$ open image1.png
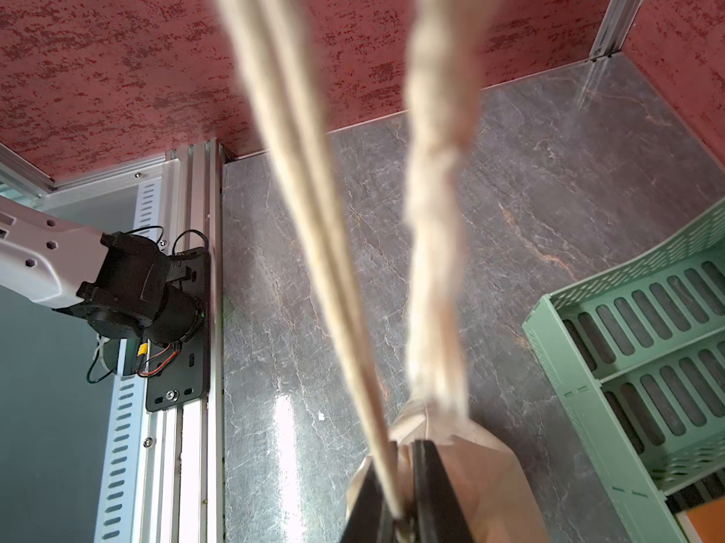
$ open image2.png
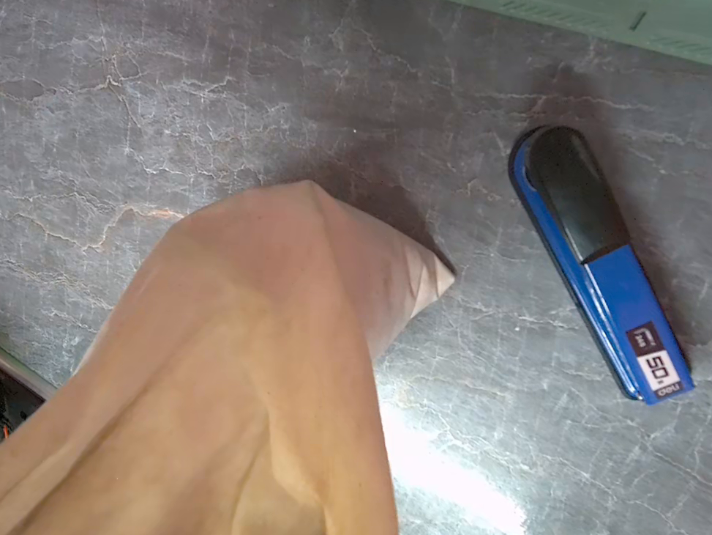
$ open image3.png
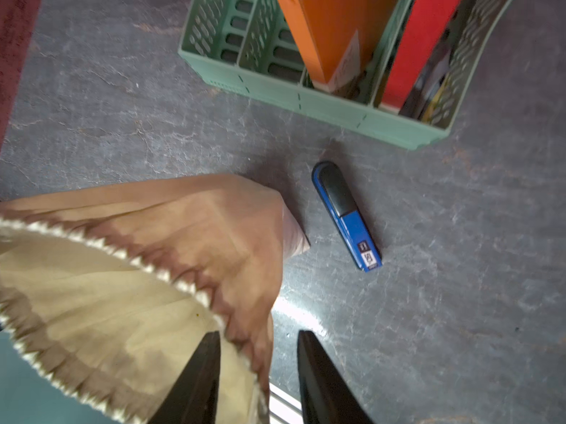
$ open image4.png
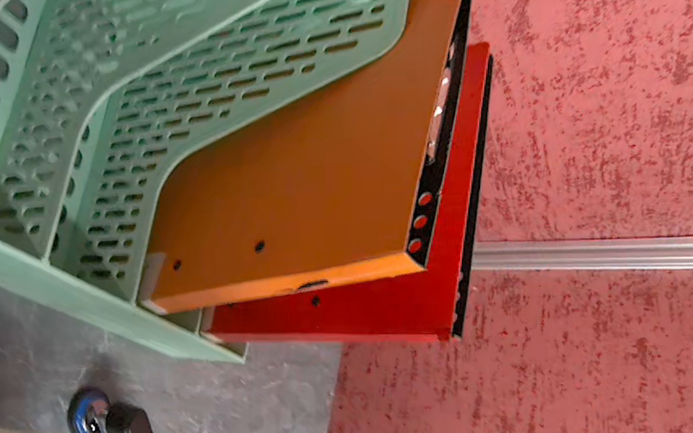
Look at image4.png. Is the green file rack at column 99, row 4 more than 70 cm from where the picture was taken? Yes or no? No.
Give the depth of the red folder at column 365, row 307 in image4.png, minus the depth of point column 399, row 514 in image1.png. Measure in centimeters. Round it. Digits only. 35
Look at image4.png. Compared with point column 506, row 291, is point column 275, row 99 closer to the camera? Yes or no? Yes.
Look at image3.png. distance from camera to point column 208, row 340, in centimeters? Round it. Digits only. 9
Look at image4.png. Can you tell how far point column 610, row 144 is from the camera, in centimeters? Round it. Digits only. 75
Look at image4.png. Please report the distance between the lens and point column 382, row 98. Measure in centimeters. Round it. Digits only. 38
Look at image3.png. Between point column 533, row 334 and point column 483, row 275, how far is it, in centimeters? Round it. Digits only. 9
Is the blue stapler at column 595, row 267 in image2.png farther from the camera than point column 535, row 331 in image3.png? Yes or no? No.
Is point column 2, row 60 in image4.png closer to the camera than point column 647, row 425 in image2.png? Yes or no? No.
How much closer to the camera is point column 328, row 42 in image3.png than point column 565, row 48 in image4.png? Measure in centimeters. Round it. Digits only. 41
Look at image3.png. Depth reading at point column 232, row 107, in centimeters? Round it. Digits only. 38
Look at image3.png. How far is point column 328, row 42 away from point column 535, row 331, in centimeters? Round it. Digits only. 43
